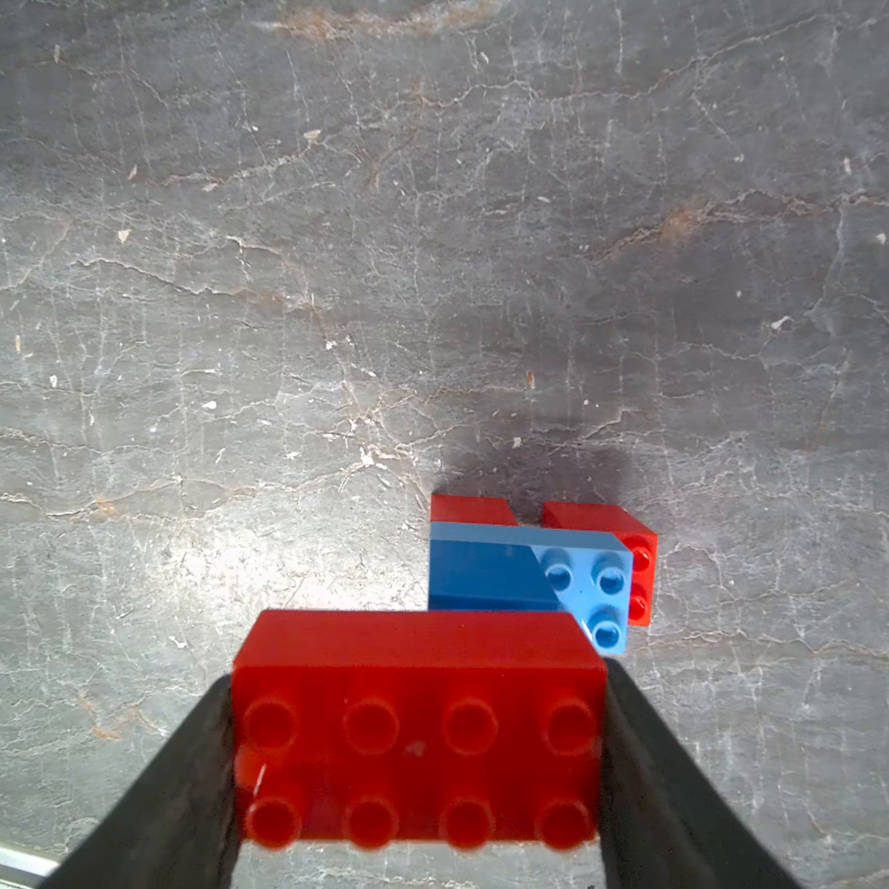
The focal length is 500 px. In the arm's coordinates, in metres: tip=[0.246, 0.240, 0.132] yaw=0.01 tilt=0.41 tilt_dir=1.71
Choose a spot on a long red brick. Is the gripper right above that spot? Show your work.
Long red brick: at (417, 668)
Spot straight below the gripper: (412, 715)
Error right in the image ~ 0.001 m
Error up in the image ~ 0.012 m
Image right, in the arm's axes = (cos(yaw), sin(yaw)) = (cos(0.01), sin(0.01)) = (1.000, 0.010)
Image up, in the arm's axes = (-sin(yaw), cos(yaw)) = (-0.010, 1.000)
Move = error right * image right + error up * image up = 0.001 * (1.000, 0.010) + 0.012 * (-0.010, 1.000) = (0.001, 0.012) m
New position = tip + move = (0.246, 0.240) + (0.001, 0.012) = (0.247, 0.252) m
Length of the move = sqrt(0.001**2 + 0.012**2) = 0.012 m
Lined up (within 0.02 m)? 0.012 < 0.02, so yes
